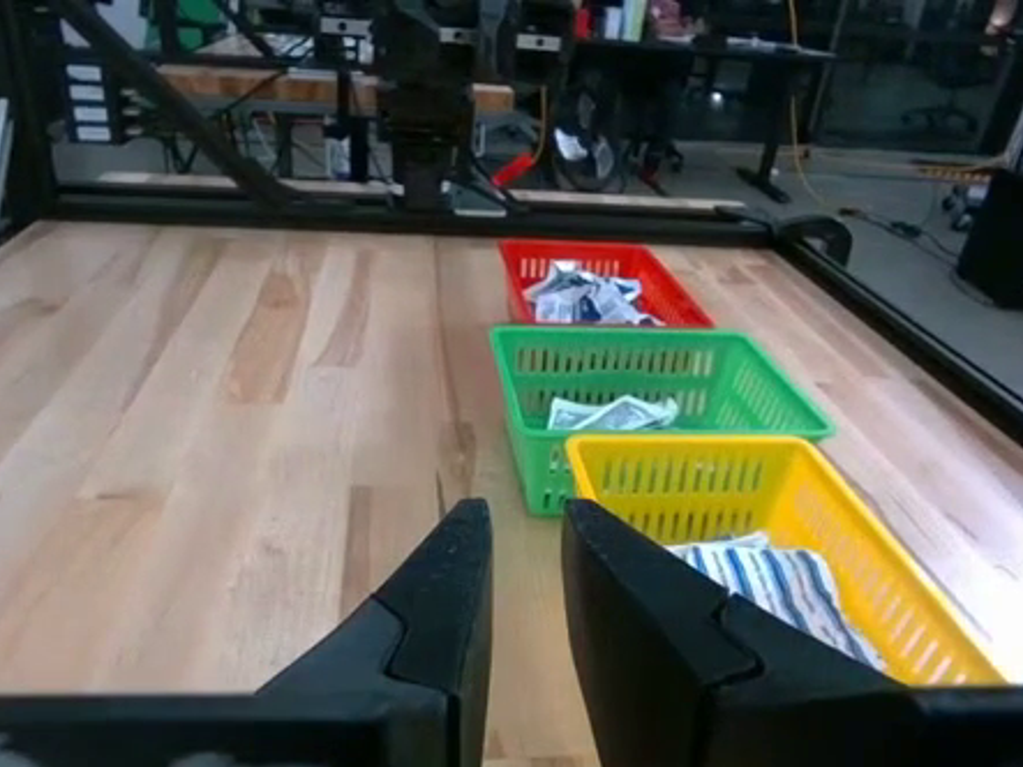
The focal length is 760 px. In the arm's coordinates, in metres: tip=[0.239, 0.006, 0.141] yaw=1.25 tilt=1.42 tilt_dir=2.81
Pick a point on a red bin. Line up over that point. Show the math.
Red bin: at (583, 294)
Going straight down, the gripper lands: below the picture
Offset right in the picture ≈ 0.062 m
Offset up in the picture ≈ 0.367 m
Picture right, in the arm's axes = (cos(yaw), sin(yaw)) = (cos(1.25), sin(1.25)) = (0.315, 0.949)
Picture up, in the arm's axes = (-sin(yaw), cos(yaw)) = (-0.949, 0.315)
Move = offset right × picture right + offset up × picture up = 0.062 × (0.315, 0.949) + 0.367 × (-0.949, 0.315) = (-0.329, 0.174) m
Goal = tip + move = (0.239, 0.006) + (-0.329, 0.174) = (-0.090, 0.180) m
Length of the move = √((-0.329)² + 0.174²) = 0.372 m
Already lined up (within 0.02 m)? 0.372 ≥ 0.02, so no
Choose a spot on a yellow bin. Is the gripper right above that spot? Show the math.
Yellow bin: at (753, 571)
Going straight down, the gripper lands: below the picture
Offset right in the picture ≈ 0.105 m
Offset up in the picture ≈ 0.143 m
Picture right, in the arm's axes = (cos(yaw), sin(yaw)) = (cos(1.25), sin(1.25)) = (0.315, 0.949)
Picture up, in the arm's axes = (-sin(yaw), cos(yaw)) = (-0.949, 0.315)
Move = offset right × picture right + offset up × picture up = 0.105 × (0.315, 0.949) + 0.143 × (-0.949, 0.315) = (-0.103, 0.145) m
Goal = tip + move = (0.239, 0.006) + (-0.103, 0.145) = (0.136, 0.151) m
Length of the move = √((-0.103)² + 0.145²) = 0.178 m
Lined up (within 0.02 m)? 0.178 ≥ 0.02, so no
